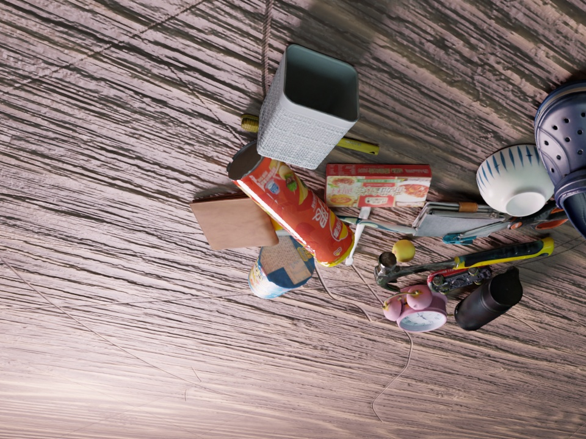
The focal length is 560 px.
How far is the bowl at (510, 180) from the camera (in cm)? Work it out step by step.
Opposite edges: (498, 150), (529, 215)
Real span parallel to the image plane ≈ 10.5 cm
Span in pixels = √((529 − 498)² + (215 − 150)²) = 72 px
Distance from the camera = focal length × real span / span in pixels = 560 × 10.5 / 72 = 81.7 cm
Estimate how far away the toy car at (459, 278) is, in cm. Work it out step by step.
Opposite edges: (428, 286), (491, 270)
Real span parallel to the image plane ≈ 12.3 cm
Span in pixels = √((491 − 428)² + (286 − 270)²) = 65 px
Distance from the camera = focal length × real span / span in pixels = 560 × 12.3 / 65 = 106.0 cm
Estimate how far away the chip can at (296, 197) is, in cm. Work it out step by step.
Opposite edges: (237, 152), (347, 256)
Real span parallel to the image plane ≈ 21.6 cm
Span in pixels = √((347 − 237)² + (256 − 152)²) = 151 px
Distance from the camera = focal length × real span / span in pixels = 560 × 21.6 / 151 = 80.1 cm
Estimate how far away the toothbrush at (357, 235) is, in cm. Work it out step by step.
Opposite edges: (366, 206), (346, 265)
Real span parallel to the image plane ≈ 10.5 cm
Span in pixels = √((366 − 346)² + (265 − 206)²) = 62 px
Distance from the camera = focal length × real span / span in pixels = 560 × 10.5 / 62 = 94.8 cm
